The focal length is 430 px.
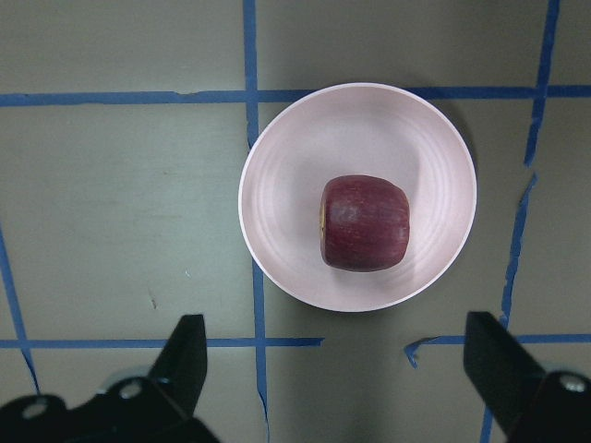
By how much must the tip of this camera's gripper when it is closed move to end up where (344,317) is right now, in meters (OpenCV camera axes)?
(0.030, 0.057, 0.266)

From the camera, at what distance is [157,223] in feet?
1.30

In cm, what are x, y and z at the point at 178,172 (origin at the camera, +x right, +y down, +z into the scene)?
(-10.9, -4.2, 38.0)

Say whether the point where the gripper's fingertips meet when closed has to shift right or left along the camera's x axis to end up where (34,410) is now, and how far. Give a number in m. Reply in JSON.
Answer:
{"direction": "left", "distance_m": 0.069}

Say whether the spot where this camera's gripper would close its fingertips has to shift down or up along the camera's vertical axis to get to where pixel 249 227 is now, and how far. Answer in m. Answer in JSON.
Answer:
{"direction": "up", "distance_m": 0.032}

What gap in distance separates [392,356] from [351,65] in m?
0.28

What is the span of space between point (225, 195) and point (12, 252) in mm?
212

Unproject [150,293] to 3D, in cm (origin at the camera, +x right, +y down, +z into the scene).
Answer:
(-14.7, 7.2, 41.8)

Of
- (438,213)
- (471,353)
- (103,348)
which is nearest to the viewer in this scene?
(471,353)

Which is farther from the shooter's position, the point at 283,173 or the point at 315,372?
the point at 315,372

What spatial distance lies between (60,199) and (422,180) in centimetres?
32.3

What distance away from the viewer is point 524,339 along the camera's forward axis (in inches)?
17.01

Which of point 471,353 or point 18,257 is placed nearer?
point 471,353

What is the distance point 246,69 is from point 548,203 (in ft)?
0.95

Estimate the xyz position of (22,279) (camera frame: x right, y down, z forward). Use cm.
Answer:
(-27.0, 5.7, 41.4)

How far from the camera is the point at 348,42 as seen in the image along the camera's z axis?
346 mm

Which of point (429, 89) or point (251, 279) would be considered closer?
point (429, 89)

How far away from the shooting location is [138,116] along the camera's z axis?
1.198ft

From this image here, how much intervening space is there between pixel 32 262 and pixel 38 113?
0.14 m

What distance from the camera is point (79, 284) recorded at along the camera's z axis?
16.35 inches

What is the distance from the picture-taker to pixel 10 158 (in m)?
0.38

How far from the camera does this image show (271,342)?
0.44m

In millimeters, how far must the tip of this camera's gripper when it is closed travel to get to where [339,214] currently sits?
160

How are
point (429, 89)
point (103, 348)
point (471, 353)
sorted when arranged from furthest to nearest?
point (103, 348) > point (429, 89) > point (471, 353)

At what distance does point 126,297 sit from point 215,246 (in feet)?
0.34

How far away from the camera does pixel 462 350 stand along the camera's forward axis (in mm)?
437

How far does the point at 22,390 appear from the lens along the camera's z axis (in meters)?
0.46
